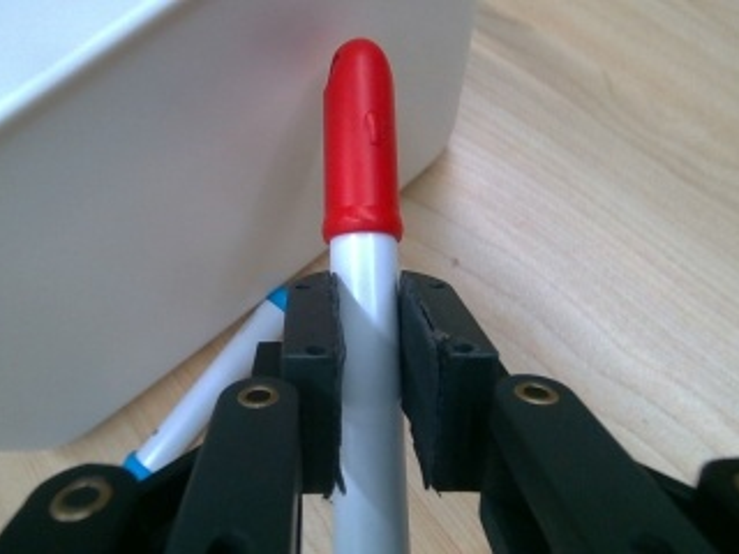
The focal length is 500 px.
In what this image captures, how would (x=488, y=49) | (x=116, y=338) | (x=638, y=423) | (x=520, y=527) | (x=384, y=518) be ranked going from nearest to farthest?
(x=520, y=527) → (x=384, y=518) → (x=116, y=338) → (x=638, y=423) → (x=488, y=49)

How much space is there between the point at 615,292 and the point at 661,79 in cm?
11.0

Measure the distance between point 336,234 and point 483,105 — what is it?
168mm

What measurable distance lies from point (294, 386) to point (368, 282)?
3.3 cm

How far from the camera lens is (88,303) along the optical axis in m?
0.13

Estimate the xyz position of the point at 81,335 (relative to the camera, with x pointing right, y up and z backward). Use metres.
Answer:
(-0.086, -0.018, -0.142)

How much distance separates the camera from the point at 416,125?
0.19 meters

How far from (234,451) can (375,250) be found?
0.184 ft

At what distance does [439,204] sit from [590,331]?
0.266 ft

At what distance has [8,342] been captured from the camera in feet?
0.40

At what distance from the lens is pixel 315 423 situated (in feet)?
0.25

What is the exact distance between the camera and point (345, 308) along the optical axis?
103mm

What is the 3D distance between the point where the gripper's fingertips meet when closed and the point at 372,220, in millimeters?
20

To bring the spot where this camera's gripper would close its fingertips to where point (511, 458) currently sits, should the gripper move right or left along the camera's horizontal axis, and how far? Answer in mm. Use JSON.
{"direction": "right", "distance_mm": 20}

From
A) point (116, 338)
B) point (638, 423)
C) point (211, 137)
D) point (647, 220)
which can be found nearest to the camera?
point (211, 137)

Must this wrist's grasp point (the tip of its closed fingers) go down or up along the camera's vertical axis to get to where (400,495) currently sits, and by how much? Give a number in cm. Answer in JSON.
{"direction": "down", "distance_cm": 3.3}

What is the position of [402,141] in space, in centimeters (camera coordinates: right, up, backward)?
(1.2, 5.0, -18.9)

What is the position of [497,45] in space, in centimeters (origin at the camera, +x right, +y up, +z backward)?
(6.4, 11.8, -26.0)

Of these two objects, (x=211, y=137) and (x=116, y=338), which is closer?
(x=211, y=137)

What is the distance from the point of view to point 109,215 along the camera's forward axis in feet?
0.37

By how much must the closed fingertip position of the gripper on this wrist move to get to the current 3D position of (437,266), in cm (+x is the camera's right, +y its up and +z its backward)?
(3.1, 1.1, -10.7)

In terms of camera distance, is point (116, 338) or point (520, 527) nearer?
point (520, 527)

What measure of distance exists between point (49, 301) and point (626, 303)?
8.01 inches

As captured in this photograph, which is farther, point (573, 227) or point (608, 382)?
point (573, 227)

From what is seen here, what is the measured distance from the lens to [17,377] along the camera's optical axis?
0.450ft

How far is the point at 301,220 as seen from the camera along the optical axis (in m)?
0.18

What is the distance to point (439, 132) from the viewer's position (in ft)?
0.68
